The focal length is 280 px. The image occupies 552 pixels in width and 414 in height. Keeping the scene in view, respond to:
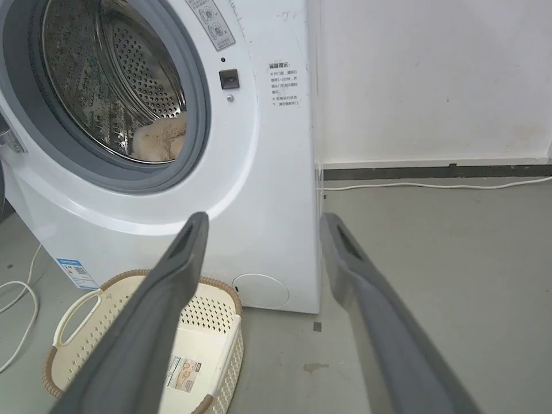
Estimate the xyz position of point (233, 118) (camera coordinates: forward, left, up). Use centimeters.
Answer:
(36.4, 5.7, 11.6)

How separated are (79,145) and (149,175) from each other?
0.161 m

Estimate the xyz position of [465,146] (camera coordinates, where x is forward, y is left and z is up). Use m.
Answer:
(0.859, -0.559, 0.180)

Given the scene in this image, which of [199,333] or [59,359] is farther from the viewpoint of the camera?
[199,333]

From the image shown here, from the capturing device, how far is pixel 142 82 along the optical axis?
0.694 m

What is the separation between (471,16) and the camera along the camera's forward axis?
0.669 m

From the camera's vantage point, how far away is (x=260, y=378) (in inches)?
20.19

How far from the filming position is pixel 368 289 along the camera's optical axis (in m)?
0.080

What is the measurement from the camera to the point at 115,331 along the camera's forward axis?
61 millimetres

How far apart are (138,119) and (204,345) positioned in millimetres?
549

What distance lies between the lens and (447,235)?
742mm

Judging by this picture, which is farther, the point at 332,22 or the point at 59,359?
the point at 332,22

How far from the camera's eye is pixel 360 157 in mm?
933

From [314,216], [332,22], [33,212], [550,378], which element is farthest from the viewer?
[332,22]

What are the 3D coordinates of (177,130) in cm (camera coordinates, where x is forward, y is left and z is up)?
(58.3, 21.0, 16.4)

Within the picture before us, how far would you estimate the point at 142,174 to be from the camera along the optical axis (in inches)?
19.26

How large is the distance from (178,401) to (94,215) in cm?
37.8

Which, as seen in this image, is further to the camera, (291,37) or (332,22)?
(332,22)

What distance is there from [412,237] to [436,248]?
0.059 meters

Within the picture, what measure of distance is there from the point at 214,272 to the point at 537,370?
0.584m

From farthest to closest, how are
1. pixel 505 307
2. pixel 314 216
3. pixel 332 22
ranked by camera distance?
pixel 332 22, pixel 505 307, pixel 314 216

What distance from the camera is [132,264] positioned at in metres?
0.570

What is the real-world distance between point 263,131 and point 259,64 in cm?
7.6
